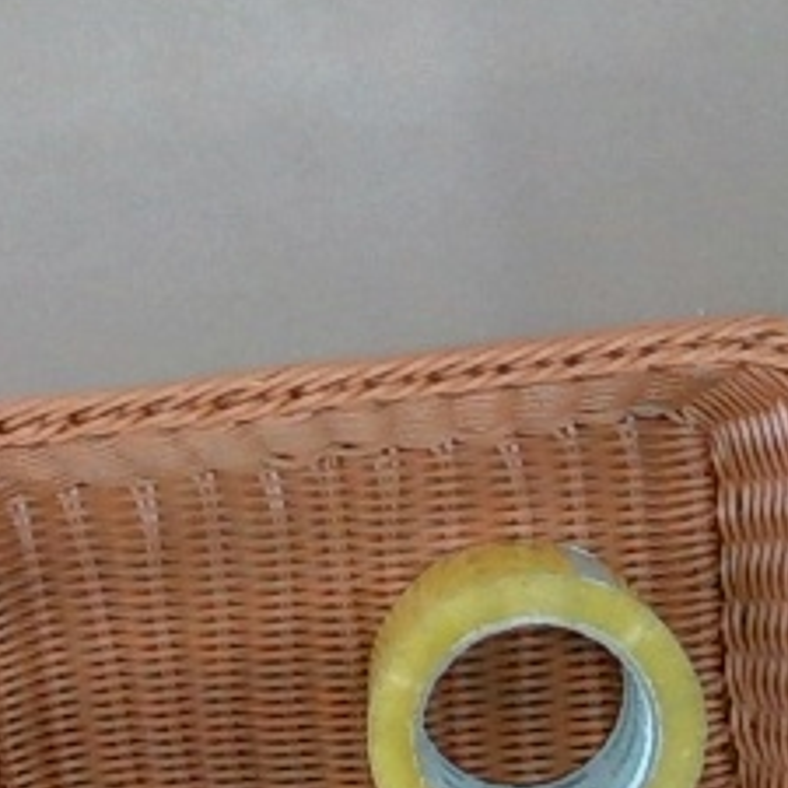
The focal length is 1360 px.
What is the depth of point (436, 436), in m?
0.483
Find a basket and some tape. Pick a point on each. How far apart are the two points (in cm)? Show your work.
Basket: at (316, 404), depth ≈ 43.2 cm
Tape: at (537, 712), depth ≈ 50.4 cm
Difference across the image ≈ 14.1 cm
Depth difference = 50.4 - 43.2 = 7.2 cm
Straight-line distance = √(difference across the image² + depth difference²) = √(14.1² + 7.2²) = 15.8 cm
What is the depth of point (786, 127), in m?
0.475
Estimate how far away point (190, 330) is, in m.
0.489
